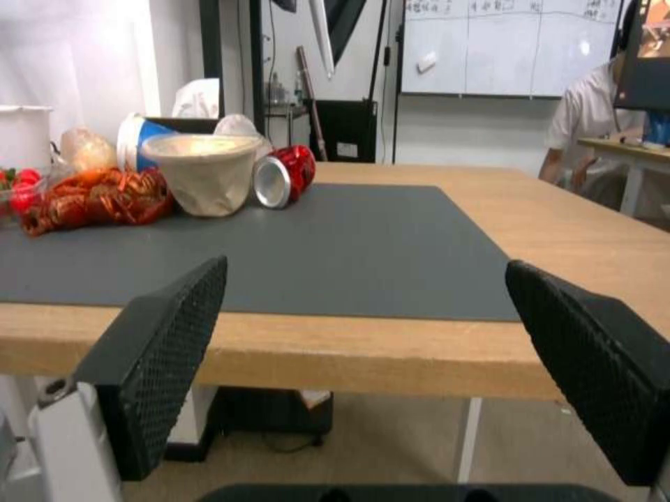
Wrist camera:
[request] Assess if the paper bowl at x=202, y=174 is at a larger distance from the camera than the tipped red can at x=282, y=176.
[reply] no
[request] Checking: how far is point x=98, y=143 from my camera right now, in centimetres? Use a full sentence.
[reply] Looking through the camera, point x=98, y=143 is about 56.5 cm away.
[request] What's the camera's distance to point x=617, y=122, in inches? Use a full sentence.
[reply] The camera is separated from point x=617, y=122 by 60.2 in.
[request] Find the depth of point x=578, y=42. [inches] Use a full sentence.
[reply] The range from the camera to point x=578, y=42 is 91.3 in.
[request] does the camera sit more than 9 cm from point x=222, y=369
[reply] yes
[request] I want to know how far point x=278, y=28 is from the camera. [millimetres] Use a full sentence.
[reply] Seen from the camera, point x=278, y=28 lies at a depth of 2588 mm.
